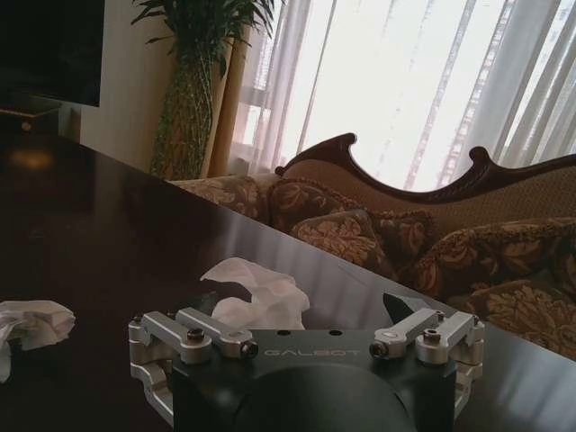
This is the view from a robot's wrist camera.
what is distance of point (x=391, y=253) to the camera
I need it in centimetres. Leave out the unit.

134.8

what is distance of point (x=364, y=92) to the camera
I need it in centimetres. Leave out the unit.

216.6

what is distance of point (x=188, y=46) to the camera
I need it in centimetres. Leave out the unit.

183.4

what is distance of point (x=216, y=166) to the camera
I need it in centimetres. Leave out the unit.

271.7

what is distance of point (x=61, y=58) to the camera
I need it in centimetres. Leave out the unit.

193.9

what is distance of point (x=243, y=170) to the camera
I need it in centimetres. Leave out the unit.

275.2

